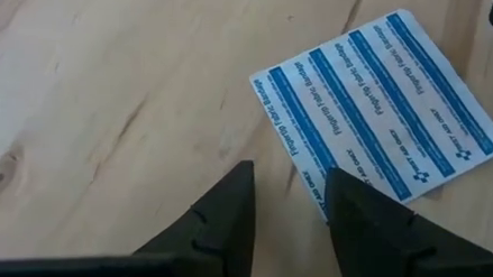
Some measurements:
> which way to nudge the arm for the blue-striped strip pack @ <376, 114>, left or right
right
